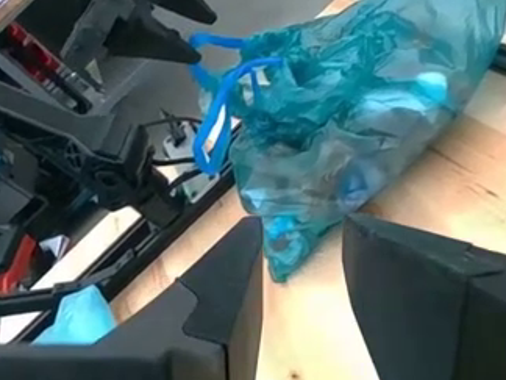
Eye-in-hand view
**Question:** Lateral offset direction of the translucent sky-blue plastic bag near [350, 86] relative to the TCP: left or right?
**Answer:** My answer: right.

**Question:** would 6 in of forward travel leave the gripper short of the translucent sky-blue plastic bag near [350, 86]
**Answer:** yes

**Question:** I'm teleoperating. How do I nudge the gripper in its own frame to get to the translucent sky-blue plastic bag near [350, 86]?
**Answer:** It's 3.1 in to the right, 2.3 in down and 14.4 in forward in the gripper's frame.

